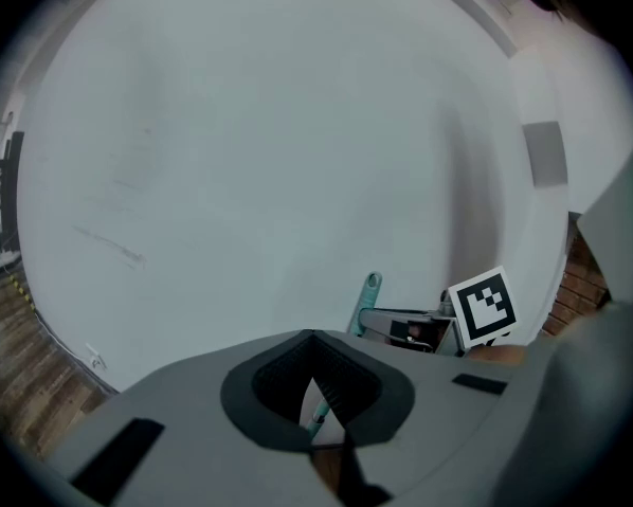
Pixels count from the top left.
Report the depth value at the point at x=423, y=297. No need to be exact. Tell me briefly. It's roughly 28 centimetres from the lens.
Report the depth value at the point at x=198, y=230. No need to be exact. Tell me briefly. It's roughly 19 centimetres from the lens.
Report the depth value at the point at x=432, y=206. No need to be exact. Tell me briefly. It's roughly 23 centimetres from the lens.
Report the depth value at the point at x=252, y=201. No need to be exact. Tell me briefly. It's roughly 20 centimetres from the lens.
